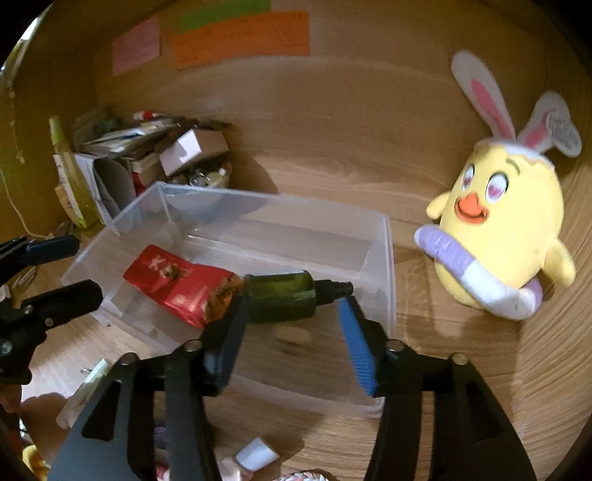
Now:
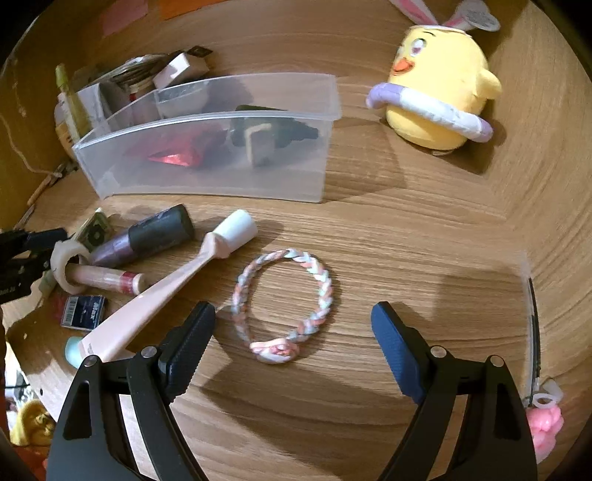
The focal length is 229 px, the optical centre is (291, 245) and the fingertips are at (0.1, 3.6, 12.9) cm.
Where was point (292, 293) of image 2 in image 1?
out of view
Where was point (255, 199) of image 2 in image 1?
[277, 405]
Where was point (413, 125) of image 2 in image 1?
[464, 294]
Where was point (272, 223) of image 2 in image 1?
[294, 438]
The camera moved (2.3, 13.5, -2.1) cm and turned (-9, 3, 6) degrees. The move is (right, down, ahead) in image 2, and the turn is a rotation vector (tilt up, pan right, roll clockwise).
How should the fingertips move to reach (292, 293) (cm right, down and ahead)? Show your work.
Same point in image 1: out of view, so can't triangulate
Depth by eye ≈ 13.0 cm
Right of the camera = (x - centre x) * depth / focal length = (292 - 291) * 13.0 / 229 = 0.1 cm
Down from the camera = (y - centre y) * depth / focal length = (293 - 245) * 13.0 / 229 = 2.7 cm
Offset = (right, down, depth) - fingertips = (0.1, 2.7, 13.0) - (0.1, 3.6, 12.9) = (0.0, -0.9, 0.1) cm
Between the fingers? yes
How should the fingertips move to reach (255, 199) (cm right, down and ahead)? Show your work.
Same point in image 1: (277, 405)
Lens distortion: too large to triangulate
Depth by eye ≈ 18.0 cm
Right of the camera = (x - centre x) * depth / focal length = (255 - 291) * 18.0 / 229 = -2.8 cm
Down from the camera = (y - centre y) * depth / focal length = (199 - 245) * 18.0 / 229 = -3.6 cm
Offset = (right, down, depth) - fingertips = (-2.8, -3.6, 18.0) - (0.1, 3.6, 12.9) = (-2.9, -7.2, 5.1) cm
Between the fingers? no
